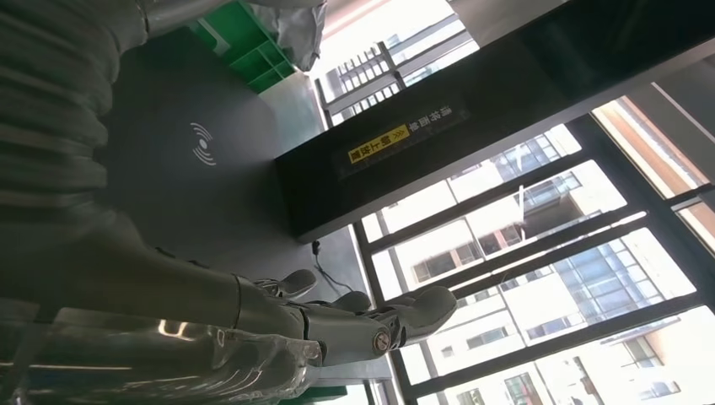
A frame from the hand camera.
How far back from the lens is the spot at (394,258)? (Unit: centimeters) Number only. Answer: 352.4
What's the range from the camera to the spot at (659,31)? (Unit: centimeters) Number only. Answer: 42.7
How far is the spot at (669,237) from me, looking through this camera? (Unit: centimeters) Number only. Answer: 245.4
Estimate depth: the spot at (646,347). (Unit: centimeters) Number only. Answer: 236.0
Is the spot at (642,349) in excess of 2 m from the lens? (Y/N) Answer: Y
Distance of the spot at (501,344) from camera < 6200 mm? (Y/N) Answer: Y
